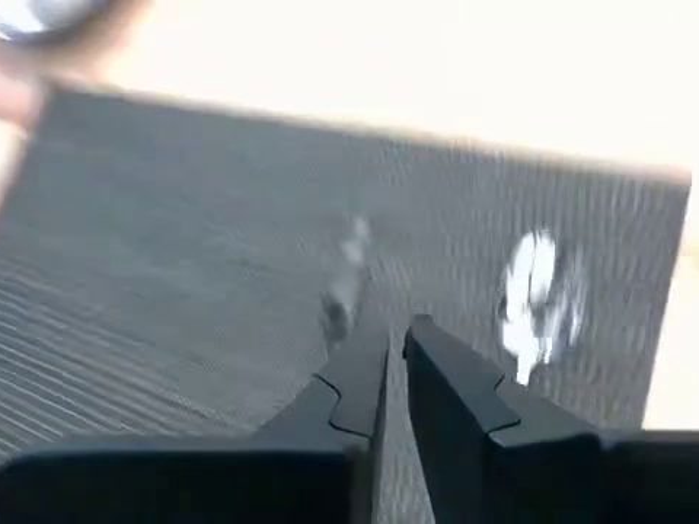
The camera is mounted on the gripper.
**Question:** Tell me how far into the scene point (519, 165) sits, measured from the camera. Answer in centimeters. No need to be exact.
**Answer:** Maybe 27 centimeters.

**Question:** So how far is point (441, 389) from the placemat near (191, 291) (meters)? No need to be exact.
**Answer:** About 0.27 meters.

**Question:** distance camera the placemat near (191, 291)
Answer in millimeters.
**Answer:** Looks like 315 millimeters.

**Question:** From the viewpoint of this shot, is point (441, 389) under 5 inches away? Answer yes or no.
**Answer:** Yes.

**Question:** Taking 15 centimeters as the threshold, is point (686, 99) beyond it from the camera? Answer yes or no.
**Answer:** Yes.

